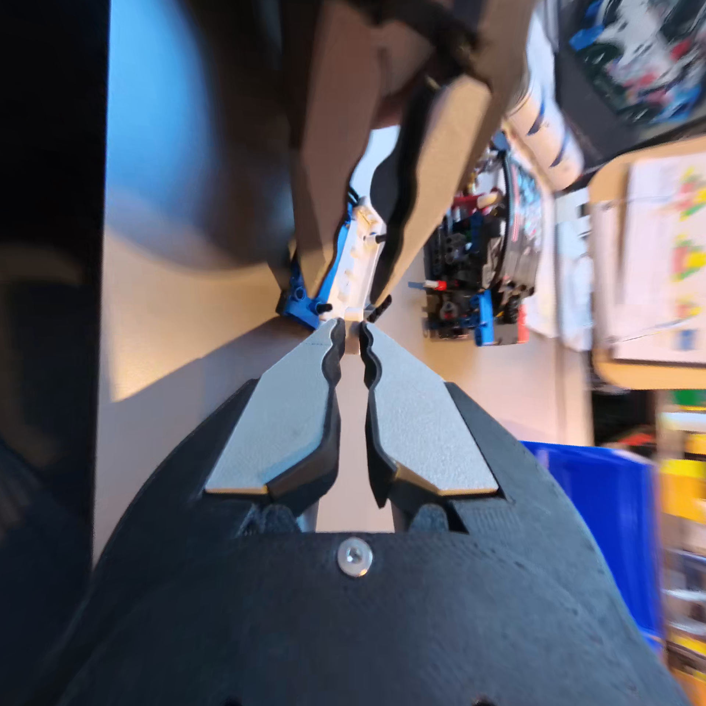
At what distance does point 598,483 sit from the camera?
449mm

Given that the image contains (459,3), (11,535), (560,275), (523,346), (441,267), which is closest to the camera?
(459,3)

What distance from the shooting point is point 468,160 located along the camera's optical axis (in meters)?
0.13

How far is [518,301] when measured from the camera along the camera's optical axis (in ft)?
0.82

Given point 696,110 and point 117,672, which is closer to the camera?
point 117,672

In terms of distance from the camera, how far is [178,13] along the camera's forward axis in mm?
137

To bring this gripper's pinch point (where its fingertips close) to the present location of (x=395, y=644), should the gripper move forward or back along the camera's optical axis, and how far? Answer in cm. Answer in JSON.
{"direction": "back", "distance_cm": 11.2}

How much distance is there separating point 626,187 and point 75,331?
0.64m

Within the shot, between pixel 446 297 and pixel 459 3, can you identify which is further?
pixel 446 297

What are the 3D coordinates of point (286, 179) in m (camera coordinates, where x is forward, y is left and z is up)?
(0.170, 0.038, 0.100)

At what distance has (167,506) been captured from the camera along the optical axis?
2.39 inches

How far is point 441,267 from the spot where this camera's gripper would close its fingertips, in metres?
0.14

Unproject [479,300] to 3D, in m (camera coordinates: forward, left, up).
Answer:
(0.220, -0.094, 0.039)

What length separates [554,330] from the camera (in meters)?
0.49

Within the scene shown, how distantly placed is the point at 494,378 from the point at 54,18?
388 millimetres

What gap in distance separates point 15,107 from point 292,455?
15.5 centimetres

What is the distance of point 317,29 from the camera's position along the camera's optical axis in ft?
0.30

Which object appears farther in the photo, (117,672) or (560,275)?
(560,275)

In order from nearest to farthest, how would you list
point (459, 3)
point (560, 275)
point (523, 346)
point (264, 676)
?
1. point (264, 676)
2. point (459, 3)
3. point (523, 346)
4. point (560, 275)

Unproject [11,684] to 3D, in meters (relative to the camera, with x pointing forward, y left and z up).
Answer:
(0.103, 0.118, -0.115)

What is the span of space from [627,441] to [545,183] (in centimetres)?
240.4

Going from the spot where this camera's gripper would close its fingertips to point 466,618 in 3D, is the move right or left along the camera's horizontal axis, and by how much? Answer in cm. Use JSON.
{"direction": "right", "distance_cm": 1.7}

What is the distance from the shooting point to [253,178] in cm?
15.7

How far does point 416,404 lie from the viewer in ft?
0.28

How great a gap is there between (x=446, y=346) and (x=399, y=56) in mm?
207

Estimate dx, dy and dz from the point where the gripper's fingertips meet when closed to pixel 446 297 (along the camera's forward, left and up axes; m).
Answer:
(0.105, -0.082, 0.034)

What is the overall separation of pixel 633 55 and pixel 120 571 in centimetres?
83.6
